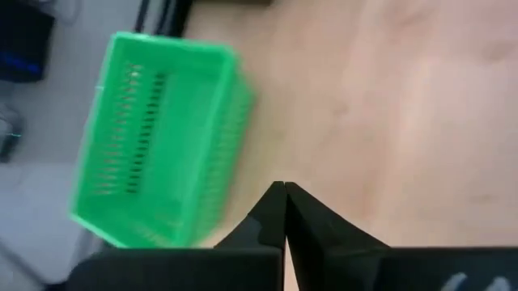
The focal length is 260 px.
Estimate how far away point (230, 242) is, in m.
0.06
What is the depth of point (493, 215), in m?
0.16
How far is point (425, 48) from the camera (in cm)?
17.6
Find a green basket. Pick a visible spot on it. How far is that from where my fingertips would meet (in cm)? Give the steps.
Where the fingertips would meet: pixel (285, 193), depth ≈ 11.0 cm
Green basket: pixel (170, 113), depth ≈ 25.5 cm
Ahead = object depth - fingertip depth = 25.5 - 11.0 = 14.5 cm
Right of the fingertips ≈ -9.9 cm
Down from the fingertips ≈ -5.3 cm
Distance = sqrt(ahead^2 + right^2 + down^2) = sqrt(14.5^2 + (-9.9)^2 + (-5.3)^2) = 18.3 cm
